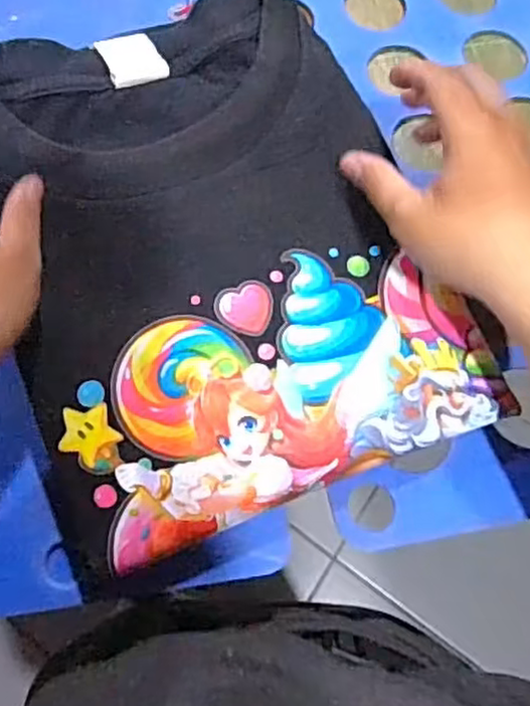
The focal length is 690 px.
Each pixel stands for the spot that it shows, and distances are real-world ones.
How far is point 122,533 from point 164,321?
0.098 meters

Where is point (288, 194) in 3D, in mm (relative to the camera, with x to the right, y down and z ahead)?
(11, -83, 353)

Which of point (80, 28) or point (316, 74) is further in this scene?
point (80, 28)

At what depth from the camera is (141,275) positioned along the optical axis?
0.332 m

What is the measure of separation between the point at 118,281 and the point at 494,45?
0.296m

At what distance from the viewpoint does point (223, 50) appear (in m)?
0.357

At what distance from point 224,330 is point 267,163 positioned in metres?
0.092

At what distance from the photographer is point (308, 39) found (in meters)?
0.378

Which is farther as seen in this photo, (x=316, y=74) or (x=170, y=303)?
(x=316, y=74)

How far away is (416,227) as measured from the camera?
0.316 m

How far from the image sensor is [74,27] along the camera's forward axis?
1.354ft

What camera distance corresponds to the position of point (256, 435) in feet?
1.077

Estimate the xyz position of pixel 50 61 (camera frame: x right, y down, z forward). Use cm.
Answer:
(-11.0, -15.0, 32.7)

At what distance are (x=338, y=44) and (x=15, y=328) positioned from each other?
0.912ft

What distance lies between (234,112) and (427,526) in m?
0.231

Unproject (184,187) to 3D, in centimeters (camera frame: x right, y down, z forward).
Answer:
(-4.1, -8.5, 34.2)

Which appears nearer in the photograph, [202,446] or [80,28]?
[202,446]

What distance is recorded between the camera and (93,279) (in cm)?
32.6

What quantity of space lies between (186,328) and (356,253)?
0.095 metres

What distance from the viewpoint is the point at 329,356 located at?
1.111 ft

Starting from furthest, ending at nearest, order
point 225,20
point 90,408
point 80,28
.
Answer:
point 80,28 > point 225,20 > point 90,408

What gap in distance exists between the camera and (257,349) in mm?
332

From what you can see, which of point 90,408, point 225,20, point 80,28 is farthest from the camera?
point 80,28
